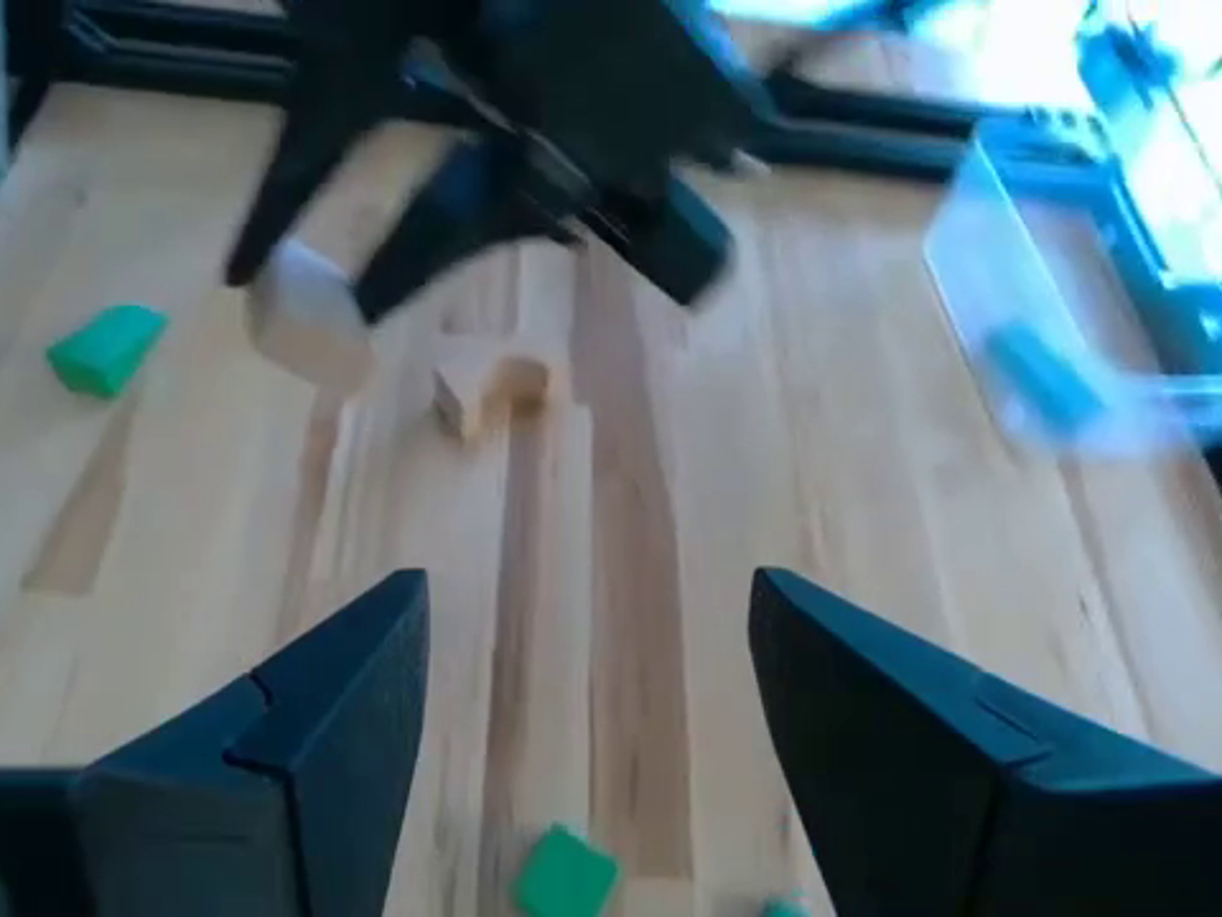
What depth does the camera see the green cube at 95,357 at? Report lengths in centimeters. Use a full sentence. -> In this image, the depth of the green cube at 95,357 is roughly 41.1 cm.
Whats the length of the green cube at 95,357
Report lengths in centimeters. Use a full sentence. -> End to end, the green cube at 95,357 spans about 6.1 cm.
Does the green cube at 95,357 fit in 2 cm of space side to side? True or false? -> false
